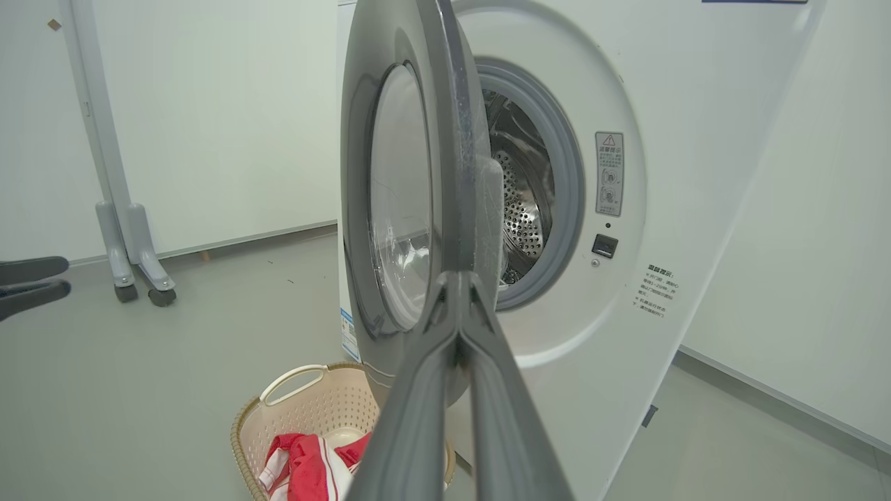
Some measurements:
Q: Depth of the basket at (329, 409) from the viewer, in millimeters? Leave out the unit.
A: 583
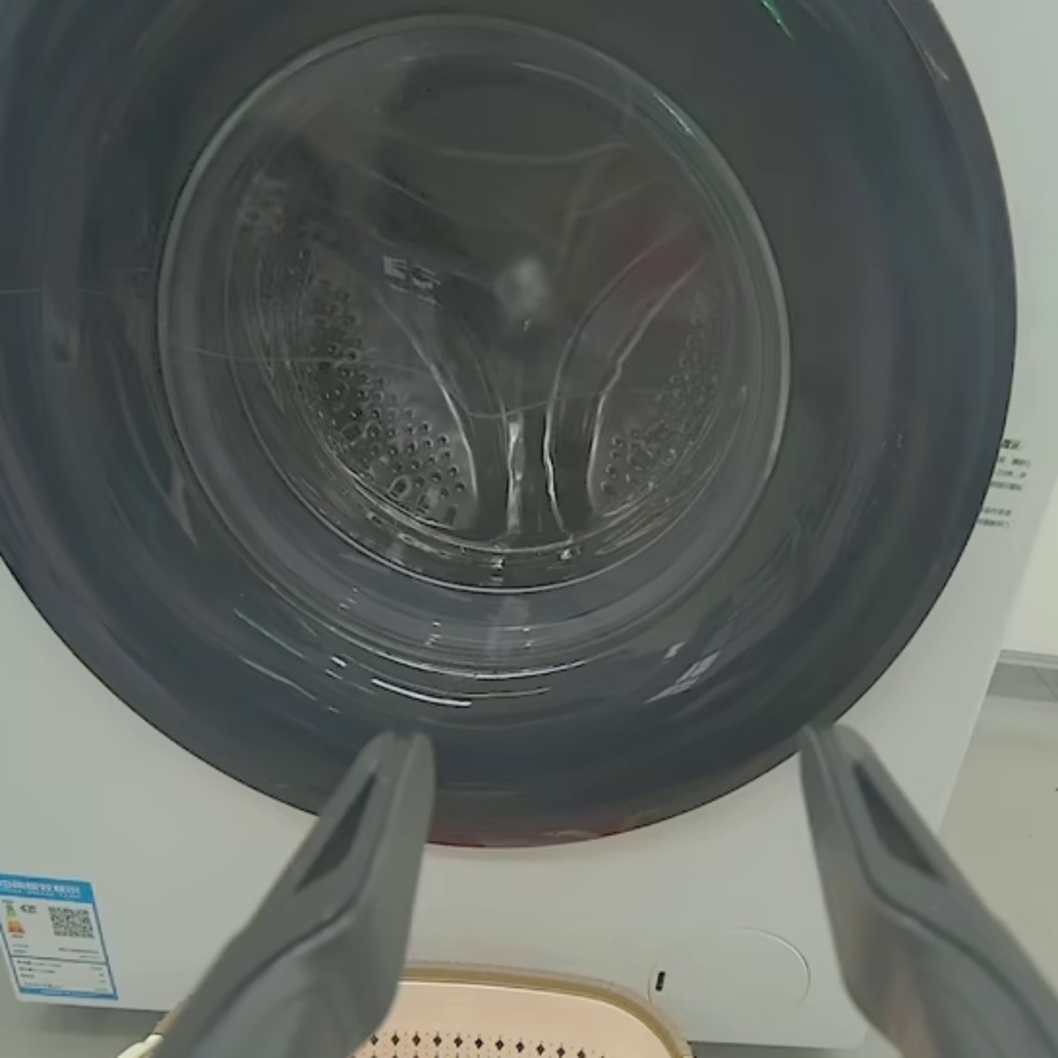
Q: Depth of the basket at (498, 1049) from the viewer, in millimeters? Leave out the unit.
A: 518
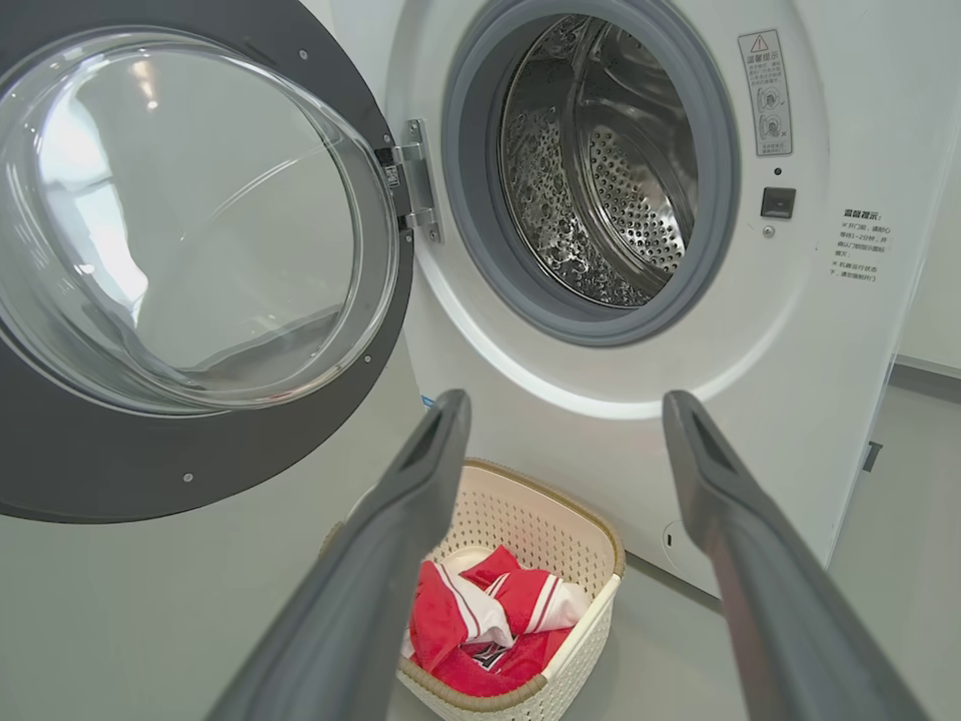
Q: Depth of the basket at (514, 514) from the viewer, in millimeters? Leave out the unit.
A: 592
